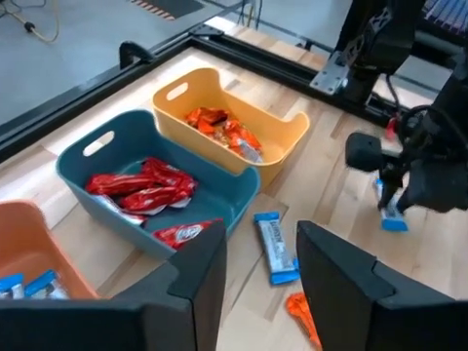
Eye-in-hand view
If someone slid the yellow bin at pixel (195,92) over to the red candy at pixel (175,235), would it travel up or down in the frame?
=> down
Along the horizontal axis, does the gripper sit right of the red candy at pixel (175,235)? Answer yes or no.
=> yes
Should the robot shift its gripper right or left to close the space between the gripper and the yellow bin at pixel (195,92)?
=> left
